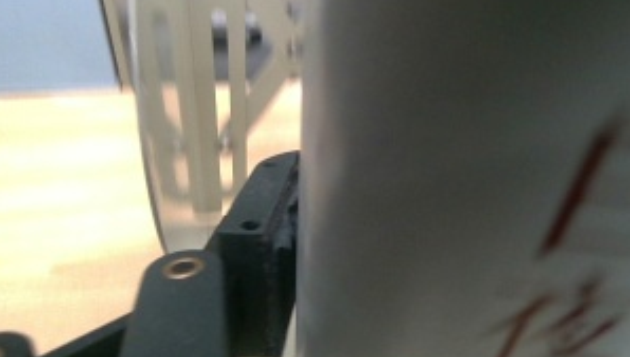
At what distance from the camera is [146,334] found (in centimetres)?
6.3

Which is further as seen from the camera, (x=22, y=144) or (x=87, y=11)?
(x=87, y=11)

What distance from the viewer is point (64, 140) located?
0.31 m

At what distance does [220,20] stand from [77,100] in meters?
0.21

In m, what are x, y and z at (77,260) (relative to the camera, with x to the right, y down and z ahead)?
(-0.116, 0.040, 0.235)

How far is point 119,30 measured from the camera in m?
1.28

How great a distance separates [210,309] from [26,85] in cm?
147.7

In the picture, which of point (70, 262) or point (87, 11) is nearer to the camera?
point (70, 262)

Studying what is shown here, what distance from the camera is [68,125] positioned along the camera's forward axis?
0.32m

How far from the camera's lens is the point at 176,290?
7.1 centimetres

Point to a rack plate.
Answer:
[187, 77]

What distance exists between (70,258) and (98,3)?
1.19 m

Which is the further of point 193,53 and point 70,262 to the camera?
point 70,262

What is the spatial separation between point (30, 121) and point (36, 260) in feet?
0.44

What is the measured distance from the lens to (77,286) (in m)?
0.22

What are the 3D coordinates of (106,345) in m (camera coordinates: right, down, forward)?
(-0.031, 0.025, 0.072)

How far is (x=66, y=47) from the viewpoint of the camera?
126.1cm

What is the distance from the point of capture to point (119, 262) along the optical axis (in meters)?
0.23
